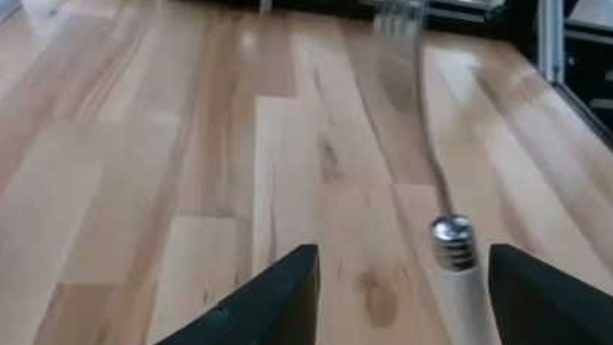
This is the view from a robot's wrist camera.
Tell me which of the spot at pixel (x=487, y=149) and the spot at pixel (x=440, y=292) sits nearer to the lens.
1: the spot at pixel (x=440, y=292) 2: the spot at pixel (x=487, y=149)

1

Let me know the depth of the spot at pixel (x=458, y=134).
1: 0.196 m 2: 0.096 m 3: 0.402 m

3

Between the spot at pixel (x=440, y=292) and the spot at pixel (x=335, y=271), what's the distance?
1: 0.039 m 2: 0.059 m

2

does the spot at pixel (x=161, y=8) sit closer to the lens than the spot at pixel (x=96, y=245) does
1: Yes 2: No

2

